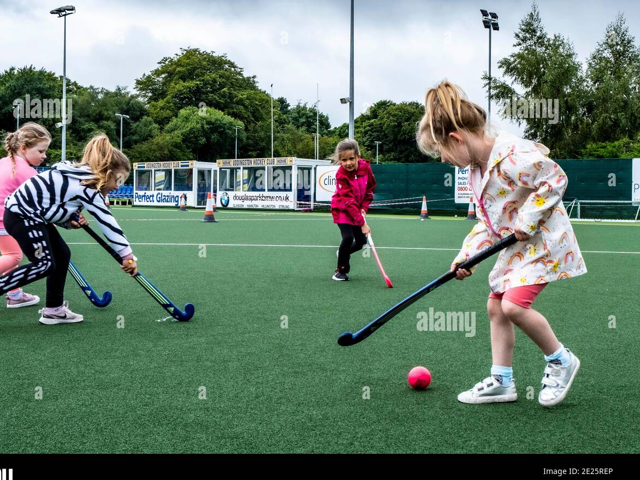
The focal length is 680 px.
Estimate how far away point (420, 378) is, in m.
3.744
